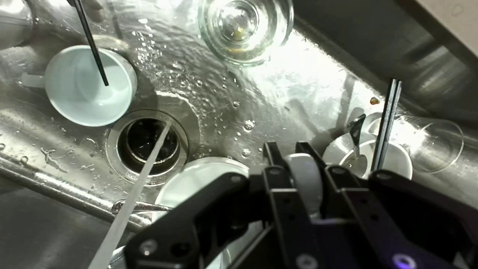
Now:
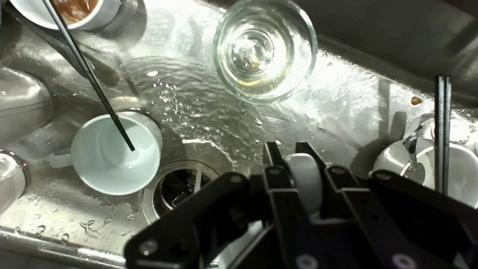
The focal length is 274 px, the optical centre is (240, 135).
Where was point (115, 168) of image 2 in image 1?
[85, 102]
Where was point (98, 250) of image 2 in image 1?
[55, 178]
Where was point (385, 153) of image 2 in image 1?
[337, 140]
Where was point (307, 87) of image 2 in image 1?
[282, 67]
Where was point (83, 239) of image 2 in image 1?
[42, 165]
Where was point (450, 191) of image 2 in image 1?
hidden
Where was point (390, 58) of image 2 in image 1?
[360, 56]
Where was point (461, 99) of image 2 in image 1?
[411, 107]
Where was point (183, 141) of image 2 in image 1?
[156, 92]
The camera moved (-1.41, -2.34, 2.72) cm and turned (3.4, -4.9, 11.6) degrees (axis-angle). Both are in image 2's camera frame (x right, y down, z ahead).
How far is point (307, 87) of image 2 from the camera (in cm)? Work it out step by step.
Same point in image 1: (282, 67)
Lens distortion: small
With the camera's turn undone = (282, 67) rotated by (-3.4, 4.9, -11.6) degrees = (292, 74)
Shift in x = 292 - 307 = -15 px
Pixels from centre = 292 - 240 = 52 px
Depth = (focal length * move right - pixels from centre * move ahead) / shift = (274 * (-1.41) - 52 * 2.72) / (-15) = (-386.34 - 141.44) / (-15) = -527.78 / (-15) = 35.2 cm
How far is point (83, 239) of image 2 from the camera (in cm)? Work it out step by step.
Same point in image 1: (42, 165)
Lens distortion: small
With the camera's turn undone = (42, 165) rotated by (-3.4, 4.9, -11.6) degrees = (84, 215)
Shift in y = 215 - 239 = -24 px
Pixels from centre = 215 - 135 = 80 px
Depth = (focal length * move down - pixels from centre * move ahead) / shift = (274 * (-2.34) - 80 * 2.72) / (-24) = (-641.16 - 217.6) / (-24) = -858.76 / (-24) = 35.8 cm
